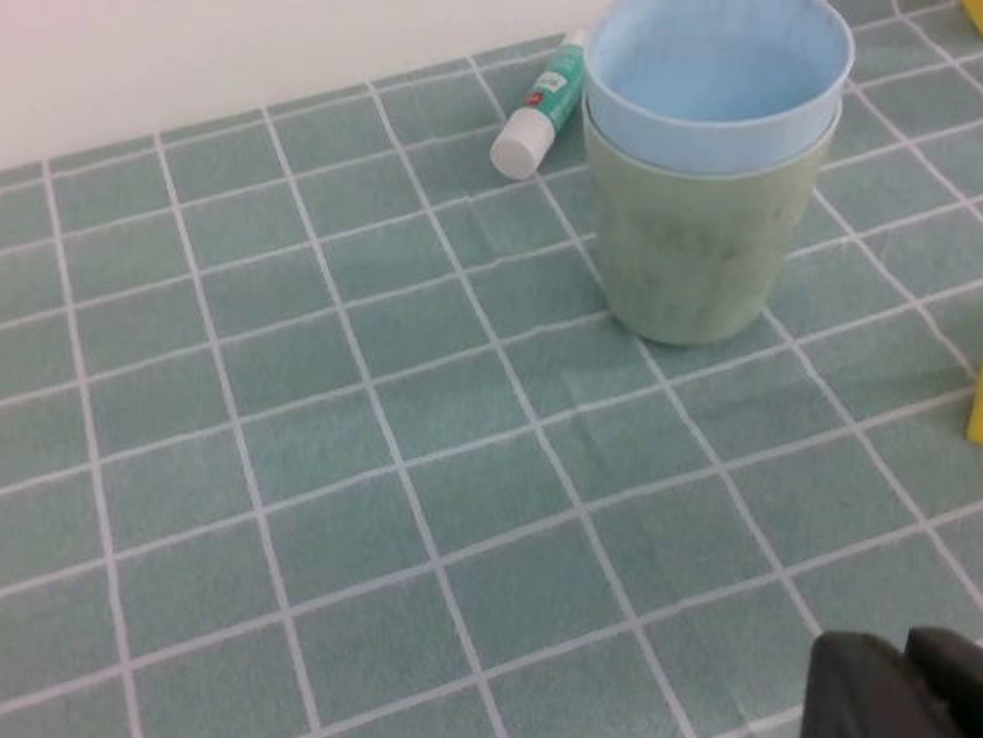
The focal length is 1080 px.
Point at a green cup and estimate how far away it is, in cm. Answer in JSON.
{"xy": [694, 247], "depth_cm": 33.7}
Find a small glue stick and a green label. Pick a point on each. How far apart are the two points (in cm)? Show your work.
Small glue stick: pixel (533, 128), depth ≈ 44.7 cm
Green label: pixel (556, 93), depth ≈ 46.2 cm
Difference across the image ≈ 2.2 cm
Depth difference = 46.2 - 44.7 = 1.5 cm
Distance = sqrt(difference across the image^2 + depth difference^2) = sqrt(2.2^2 + 1.5^2) = 2.7 cm
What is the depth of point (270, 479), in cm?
36.2
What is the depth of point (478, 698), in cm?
30.7
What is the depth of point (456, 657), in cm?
31.6
